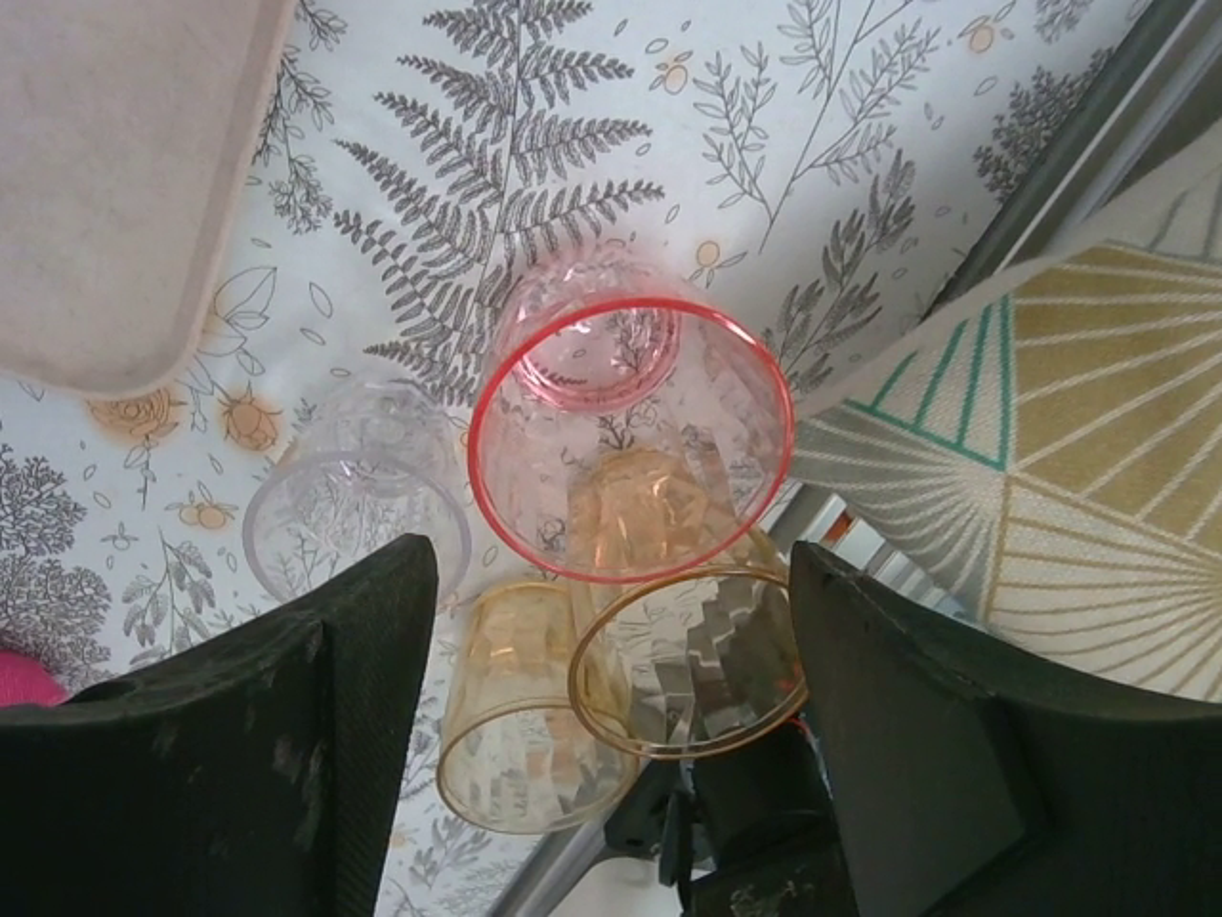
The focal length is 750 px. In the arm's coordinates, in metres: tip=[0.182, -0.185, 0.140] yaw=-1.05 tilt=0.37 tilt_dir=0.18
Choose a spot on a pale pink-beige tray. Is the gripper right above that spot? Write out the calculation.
Pale pink-beige tray: at (134, 100)
Where the gripper would land: (564, 325)
Gap right in the picture ≈ -0.122 m
Gap up in the picture ≈ 0.075 m
Picture right, in the arm's axes = (cos(yaw), sin(yaw)) = (cos(-1.05), sin(-1.05)) = (0.498, -0.867)
Picture up, in the arm's axes = (-sin(yaw), cos(yaw)) = (0.867, 0.498)
Move = gap right · picture right + gap up · picture up = -0.122 · (0.498, -0.867) + 0.075 · (0.867, 0.498) = (0.004, 0.143) m
New position = tip + move = (0.182, -0.185) + (0.004, 0.143) = (0.186, -0.042) m
Length of the move = √(0.004² + 0.143²) = 0.143 m
Lined up (within 0.02 m)? 0.143 ≥ 0.02, so no
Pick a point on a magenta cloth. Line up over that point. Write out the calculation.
Magenta cloth: at (27, 682)
Where the gripper would land: (564, 325)
Gap right in the picture ≈ -0.218 m
Gap up in the picture ≈ -0.130 m
Picture right, in the arm's axes = (cos(yaw), sin(yaw)) = (cos(-1.05), sin(-1.05)) = (0.498, -0.867)
Picture up, in the arm's axes = (-sin(yaw), cos(yaw)) = (0.867, 0.498)
Move = gap right · picture right + gap up · picture up = -0.218 · (0.498, -0.867) + (-0.130) · (0.867, 0.498) = (-0.221, 0.124) m
New position = tip + move = (0.182, -0.185) + (-0.221, 0.124) = (-0.039, -0.061) m
Length of the move = √((-0.221)² + 0.124²) = 0.253 m
Lined up before moving (within 0.02 m)? 0.253 ≥ 0.02, so no
